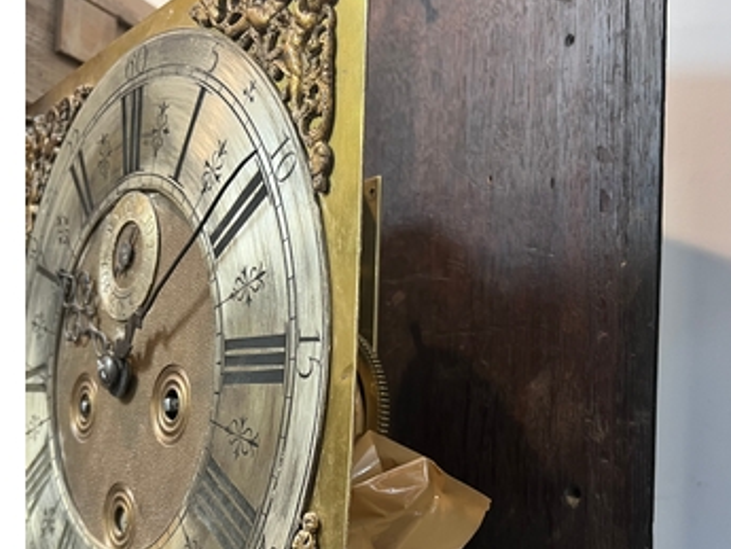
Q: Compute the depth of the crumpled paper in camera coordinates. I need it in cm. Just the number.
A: 47.2
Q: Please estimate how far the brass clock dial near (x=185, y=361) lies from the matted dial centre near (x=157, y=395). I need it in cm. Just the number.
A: 2.2
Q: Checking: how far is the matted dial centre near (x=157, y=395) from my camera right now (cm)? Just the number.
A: 50.1
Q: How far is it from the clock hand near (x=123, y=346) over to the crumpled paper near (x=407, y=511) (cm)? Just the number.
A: 13.1
